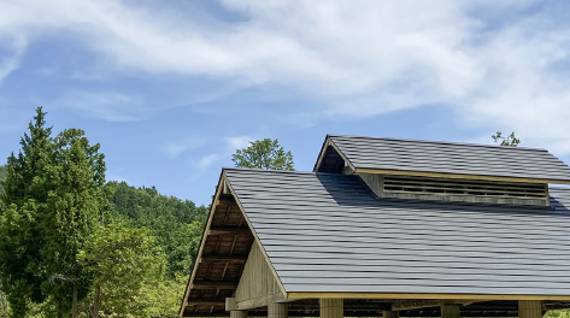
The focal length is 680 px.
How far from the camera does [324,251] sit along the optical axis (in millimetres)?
14252

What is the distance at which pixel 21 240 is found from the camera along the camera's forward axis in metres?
38.0

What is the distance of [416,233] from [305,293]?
4495mm

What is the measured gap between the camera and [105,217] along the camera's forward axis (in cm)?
4044

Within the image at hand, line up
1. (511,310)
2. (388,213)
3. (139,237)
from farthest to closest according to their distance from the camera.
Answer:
(139,237) → (511,310) → (388,213)

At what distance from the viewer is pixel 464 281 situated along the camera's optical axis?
14051 mm

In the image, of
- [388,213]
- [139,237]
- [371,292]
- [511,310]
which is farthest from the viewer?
[139,237]

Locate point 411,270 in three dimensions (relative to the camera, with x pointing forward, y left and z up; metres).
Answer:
(14.09, -2.64, -2.32)

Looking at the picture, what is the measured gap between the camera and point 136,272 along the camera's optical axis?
114 ft

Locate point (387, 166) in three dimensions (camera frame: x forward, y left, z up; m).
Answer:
(17.55, -2.64, -0.21)

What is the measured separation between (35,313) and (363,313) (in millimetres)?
28946

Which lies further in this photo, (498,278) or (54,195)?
(54,195)

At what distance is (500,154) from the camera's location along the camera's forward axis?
19.8 metres

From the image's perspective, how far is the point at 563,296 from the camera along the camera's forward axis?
14011mm

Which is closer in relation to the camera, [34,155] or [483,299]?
[483,299]

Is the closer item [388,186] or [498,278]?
[498,278]

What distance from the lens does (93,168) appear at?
1577 inches

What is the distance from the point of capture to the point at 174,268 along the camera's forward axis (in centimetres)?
7263

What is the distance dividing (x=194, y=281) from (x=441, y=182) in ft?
25.2

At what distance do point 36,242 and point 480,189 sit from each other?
27467 mm

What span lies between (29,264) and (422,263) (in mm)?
27989

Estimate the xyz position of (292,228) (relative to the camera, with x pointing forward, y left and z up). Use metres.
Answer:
(14.99, -0.16, -1.53)

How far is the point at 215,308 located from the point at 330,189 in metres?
6.80
